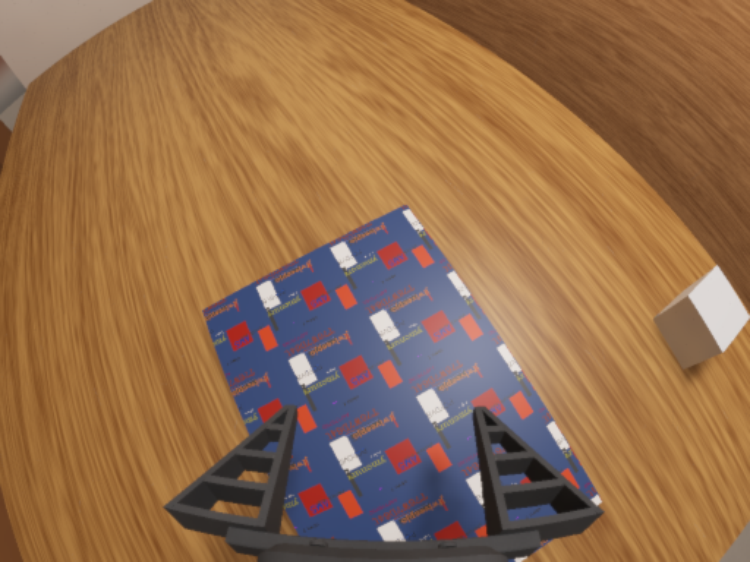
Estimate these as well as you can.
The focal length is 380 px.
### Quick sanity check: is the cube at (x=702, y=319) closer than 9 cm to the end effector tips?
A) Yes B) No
B

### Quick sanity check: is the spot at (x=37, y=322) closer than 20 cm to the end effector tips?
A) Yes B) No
B

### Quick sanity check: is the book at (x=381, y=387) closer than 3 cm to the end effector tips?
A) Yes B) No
B

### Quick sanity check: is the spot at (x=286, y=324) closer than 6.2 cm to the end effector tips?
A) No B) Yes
A

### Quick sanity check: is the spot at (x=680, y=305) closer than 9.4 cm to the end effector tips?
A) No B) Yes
A

